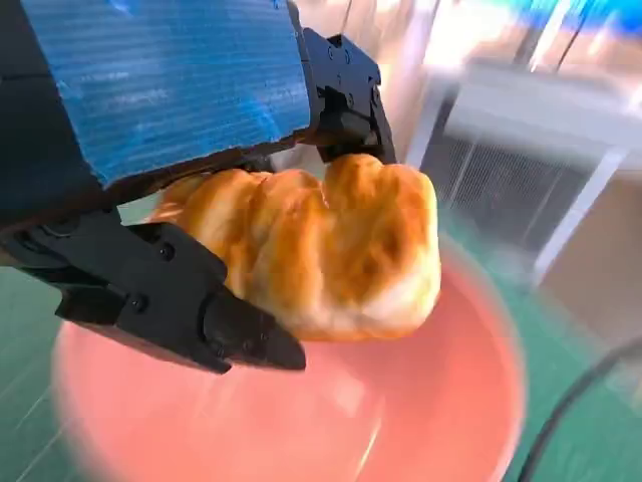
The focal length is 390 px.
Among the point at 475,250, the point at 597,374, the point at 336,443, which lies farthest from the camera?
the point at 475,250

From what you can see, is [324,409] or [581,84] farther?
[581,84]

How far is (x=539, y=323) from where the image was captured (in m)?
0.346

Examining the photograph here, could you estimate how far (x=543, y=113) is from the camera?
0.874 meters

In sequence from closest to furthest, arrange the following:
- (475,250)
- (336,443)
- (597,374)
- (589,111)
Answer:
(336,443) → (597,374) → (475,250) → (589,111)

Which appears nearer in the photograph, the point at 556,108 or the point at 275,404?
the point at 275,404

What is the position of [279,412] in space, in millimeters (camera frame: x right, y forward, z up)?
(-24, 231, -99)

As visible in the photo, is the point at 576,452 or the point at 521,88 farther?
the point at 521,88

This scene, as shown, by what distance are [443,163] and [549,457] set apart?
926mm

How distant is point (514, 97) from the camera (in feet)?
2.838

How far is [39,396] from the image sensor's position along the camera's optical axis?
0.224 m

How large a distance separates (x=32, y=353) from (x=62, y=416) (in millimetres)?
52

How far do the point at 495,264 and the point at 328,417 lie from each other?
0.264 metres

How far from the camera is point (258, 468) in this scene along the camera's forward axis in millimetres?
203

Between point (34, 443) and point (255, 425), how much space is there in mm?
114

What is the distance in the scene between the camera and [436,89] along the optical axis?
94.8 centimetres

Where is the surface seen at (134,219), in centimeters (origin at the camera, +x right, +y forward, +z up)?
(-17.2, 36.5, 2.2)

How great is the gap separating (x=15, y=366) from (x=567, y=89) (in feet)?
3.404

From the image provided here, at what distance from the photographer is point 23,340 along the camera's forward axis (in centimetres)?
25.0

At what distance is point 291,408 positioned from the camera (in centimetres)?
23.4

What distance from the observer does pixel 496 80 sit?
2.794 ft

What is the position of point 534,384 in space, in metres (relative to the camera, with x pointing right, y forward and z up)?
(0.159, 0.289, -0.104)

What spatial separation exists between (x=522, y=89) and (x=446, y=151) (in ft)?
0.797
